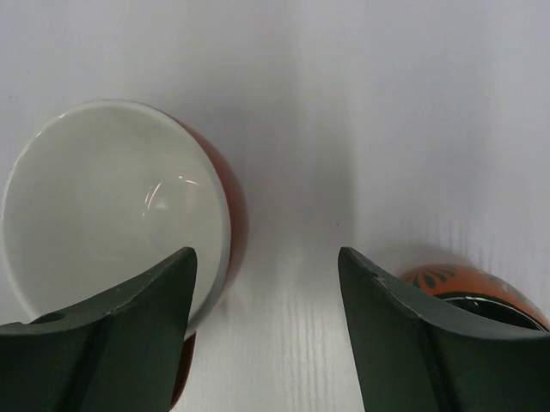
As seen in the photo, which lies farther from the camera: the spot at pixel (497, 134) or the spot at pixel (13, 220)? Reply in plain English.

Looks like the spot at pixel (497, 134).

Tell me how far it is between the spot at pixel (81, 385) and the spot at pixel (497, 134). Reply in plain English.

Around 20.9 centimeters.

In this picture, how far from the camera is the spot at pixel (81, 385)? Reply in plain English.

Close to 6.1 centimeters.

